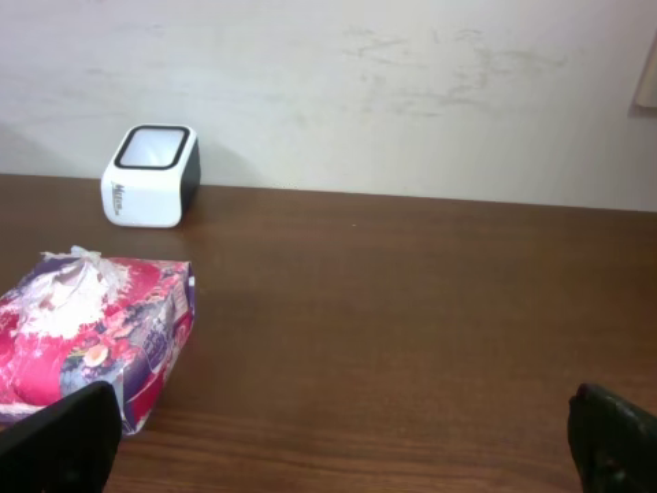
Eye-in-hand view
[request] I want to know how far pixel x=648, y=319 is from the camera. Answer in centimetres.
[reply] 39.7
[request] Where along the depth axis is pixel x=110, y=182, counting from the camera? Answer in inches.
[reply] 19.6
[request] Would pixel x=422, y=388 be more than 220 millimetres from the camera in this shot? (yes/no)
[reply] yes
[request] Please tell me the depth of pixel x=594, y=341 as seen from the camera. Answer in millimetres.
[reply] 369
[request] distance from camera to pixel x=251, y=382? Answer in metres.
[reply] 0.322
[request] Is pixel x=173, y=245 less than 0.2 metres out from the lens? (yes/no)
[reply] no
